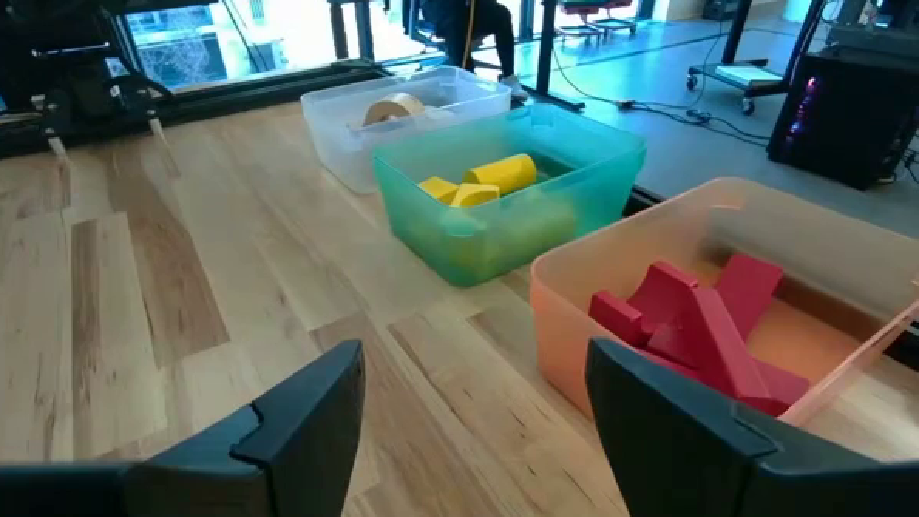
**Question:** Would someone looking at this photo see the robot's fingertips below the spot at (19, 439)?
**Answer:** no

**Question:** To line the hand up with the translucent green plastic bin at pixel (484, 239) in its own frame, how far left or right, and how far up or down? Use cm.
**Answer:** right by 2.1cm, down by 3.7cm

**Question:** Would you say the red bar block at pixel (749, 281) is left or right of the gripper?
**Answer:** right

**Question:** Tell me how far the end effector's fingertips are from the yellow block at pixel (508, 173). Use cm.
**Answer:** about 34.6cm

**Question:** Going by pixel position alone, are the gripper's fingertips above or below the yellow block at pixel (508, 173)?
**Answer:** below

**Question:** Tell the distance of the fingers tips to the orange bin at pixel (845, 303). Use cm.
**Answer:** about 29.8cm

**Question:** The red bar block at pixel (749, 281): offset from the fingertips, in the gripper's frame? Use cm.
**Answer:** right by 18.5cm, down by 5.7cm, forward by 19.4cm

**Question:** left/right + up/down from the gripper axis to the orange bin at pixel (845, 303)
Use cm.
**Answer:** right by 23.3cm, down by 6.3cm

